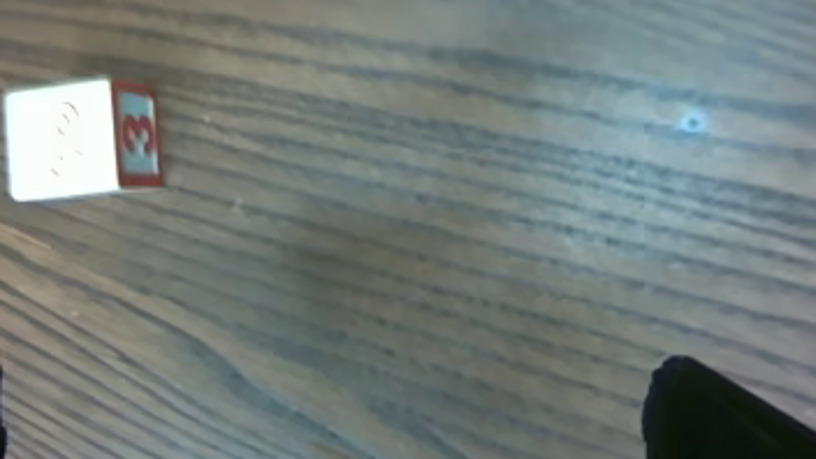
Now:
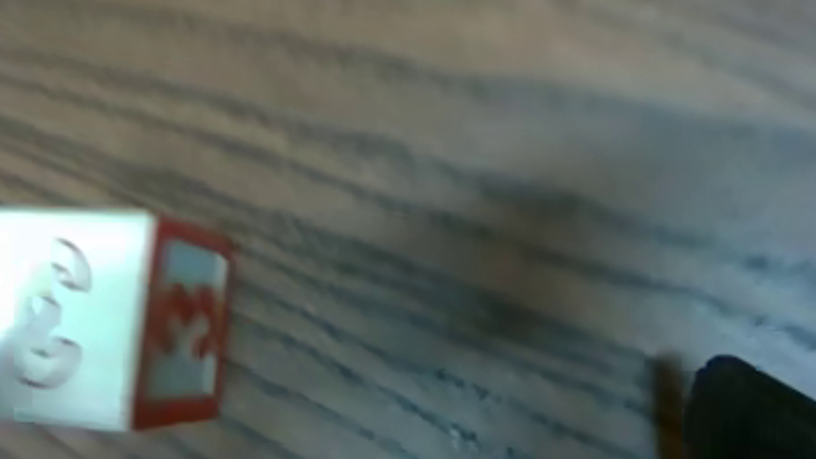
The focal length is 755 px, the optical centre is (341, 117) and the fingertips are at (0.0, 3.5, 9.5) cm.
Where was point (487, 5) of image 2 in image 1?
out of view
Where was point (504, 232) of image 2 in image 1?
[306, 59]
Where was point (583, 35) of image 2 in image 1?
out of view
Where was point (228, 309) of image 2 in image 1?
[158, 126]
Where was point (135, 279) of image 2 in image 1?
[108, 113]
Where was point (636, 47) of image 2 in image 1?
out of view
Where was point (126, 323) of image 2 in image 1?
[107, 136]
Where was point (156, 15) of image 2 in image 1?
out of view
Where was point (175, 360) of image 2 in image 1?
[135, 155]
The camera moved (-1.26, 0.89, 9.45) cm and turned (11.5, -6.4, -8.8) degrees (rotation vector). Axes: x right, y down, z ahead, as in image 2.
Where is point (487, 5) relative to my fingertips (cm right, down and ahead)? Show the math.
In image 1: out of view, so can't triangulate
Estimated depth ≈ 13.4 cm
Right of the camera = (x − centre x) × depth / focal length = (487 − 341) × 13.4 / 755 = 2.6 cm
Down from the camera = (y − centre y) × depth / focal length = (5 − 117) × 13.4 / 755 = -2.0 cm
From the fingertips = (right, down, depth) − fingertips = (2.6, -2.0, 13.4) − (0.0, 3.5, 9.5) = (2.6, -5.5, 3.9) cm
Would the fingertips close on that exact spot? no
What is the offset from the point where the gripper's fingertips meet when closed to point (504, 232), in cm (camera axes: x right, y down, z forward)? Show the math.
In image 1: (306, 59)
Lens distortion: small
With the camera's turn undone = (306, 59) rotated by (-11.5, 6.4, 8.8) degrees = (388, 213)
Parallax in x = 388 − 504 = -116 px
Pixels from centre = 388 − 341 = 47 px
Depth = (focal length × move right − pixels from centre × move ahead) / parallax = (755 × (-1.26) − 47 × 9.45) / (-116) = (-951.3 − 444.15) / (-116) = -1395.45 / (-116) = 12.0 cm
Right of the camera = (x − centre x) × depth / focal length = (504 − 341) × 12.0 / 755 = 2.6 cm
Down from the camera = (y − centre y) × depth / focal length = (232 − 117) × 12.0 / 755 = 1.8 cm
From the fingertips = (right, down, depth) − fingertips = (2.6, 1.8, 12.0) − (0.0, 3.5, 9.5) = (2.6, -1.7, 2.5) cm
Would the fingertips close on that exact spot? no
